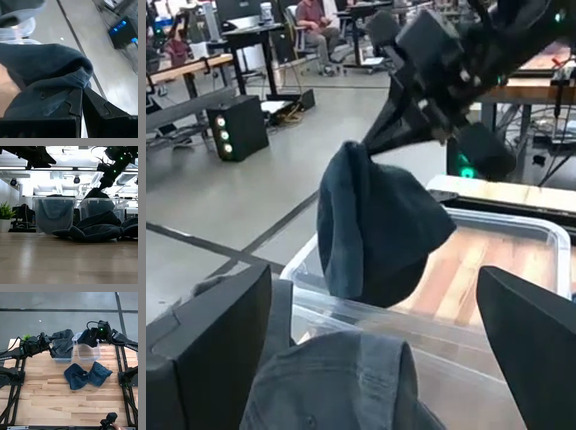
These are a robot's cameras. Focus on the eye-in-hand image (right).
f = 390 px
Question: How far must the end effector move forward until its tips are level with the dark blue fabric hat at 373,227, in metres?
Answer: 0.245

